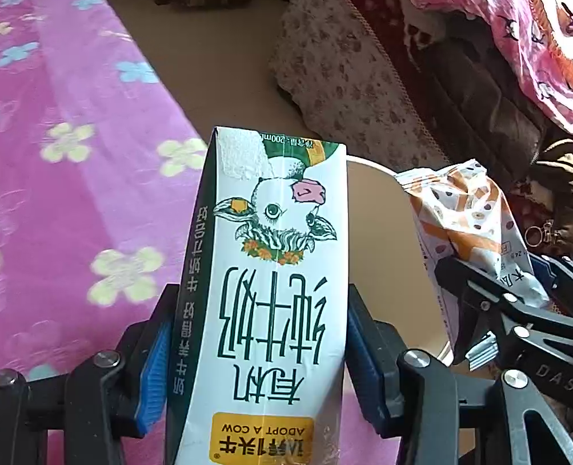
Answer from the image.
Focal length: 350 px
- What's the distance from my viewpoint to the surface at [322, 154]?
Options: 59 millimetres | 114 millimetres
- 114 millimetres
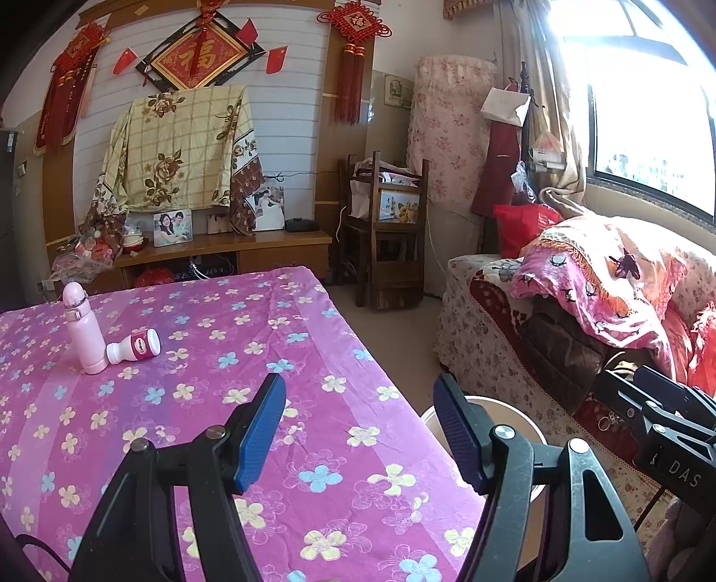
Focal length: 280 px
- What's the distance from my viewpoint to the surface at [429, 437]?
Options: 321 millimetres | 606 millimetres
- 321 millimetres
